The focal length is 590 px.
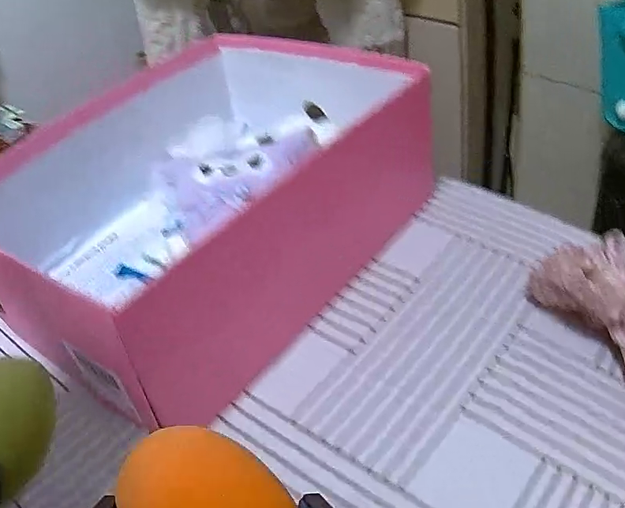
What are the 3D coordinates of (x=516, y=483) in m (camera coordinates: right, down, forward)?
(0.103, 0.106, 0.260)

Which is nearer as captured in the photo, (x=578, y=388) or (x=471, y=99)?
(x=578, y=388)

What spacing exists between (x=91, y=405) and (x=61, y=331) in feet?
0.222

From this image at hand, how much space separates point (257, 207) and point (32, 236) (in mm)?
210

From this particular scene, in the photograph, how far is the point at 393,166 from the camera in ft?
1.238

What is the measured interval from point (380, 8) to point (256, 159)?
0.954m

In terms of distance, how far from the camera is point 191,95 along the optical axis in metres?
0.480

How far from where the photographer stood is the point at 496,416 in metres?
0.292

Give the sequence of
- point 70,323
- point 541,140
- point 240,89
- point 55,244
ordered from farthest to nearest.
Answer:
point 541,140, point 240,89, point 55,244, point 70,323

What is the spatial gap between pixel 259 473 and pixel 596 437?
21.7 centimetres

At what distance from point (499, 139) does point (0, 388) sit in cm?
114.7

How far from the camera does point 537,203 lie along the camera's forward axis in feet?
3.762

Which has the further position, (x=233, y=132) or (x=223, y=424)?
(x=233, y=132)

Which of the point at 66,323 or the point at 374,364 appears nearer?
the point at 66,323

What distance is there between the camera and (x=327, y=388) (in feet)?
1.037

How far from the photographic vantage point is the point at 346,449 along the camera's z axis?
28.4 cm

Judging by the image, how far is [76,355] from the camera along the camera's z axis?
278mm

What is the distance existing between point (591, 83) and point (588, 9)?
0.136m

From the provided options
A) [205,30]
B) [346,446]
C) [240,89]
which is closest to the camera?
[346,446]

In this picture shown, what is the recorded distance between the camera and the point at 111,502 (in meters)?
0.133

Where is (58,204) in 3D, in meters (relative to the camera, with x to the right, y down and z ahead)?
(-0.182, -0.041, 0.402)

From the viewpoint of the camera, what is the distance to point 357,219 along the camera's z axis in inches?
14.23

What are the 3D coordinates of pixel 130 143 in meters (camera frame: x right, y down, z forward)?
(-0.138, -0.091, 0.442)
